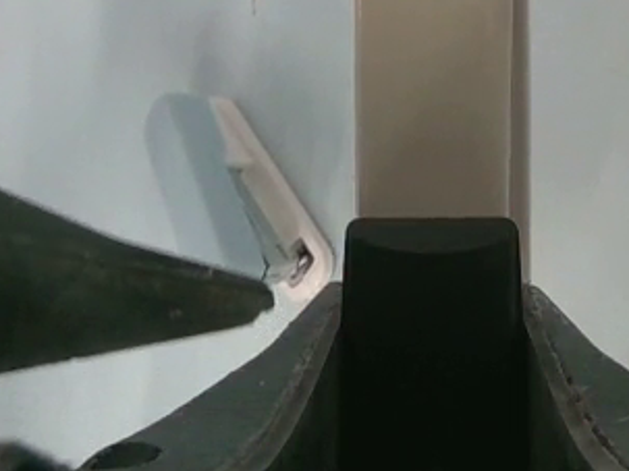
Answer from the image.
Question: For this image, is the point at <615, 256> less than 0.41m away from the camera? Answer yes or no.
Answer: Yes.

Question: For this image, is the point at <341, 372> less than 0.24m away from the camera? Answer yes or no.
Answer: Yes.

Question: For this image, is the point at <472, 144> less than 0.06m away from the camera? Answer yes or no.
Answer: No.

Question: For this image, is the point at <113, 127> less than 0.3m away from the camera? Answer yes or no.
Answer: No.

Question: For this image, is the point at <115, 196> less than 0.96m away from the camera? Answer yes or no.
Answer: Yes.

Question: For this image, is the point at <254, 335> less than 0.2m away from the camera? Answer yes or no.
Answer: No.

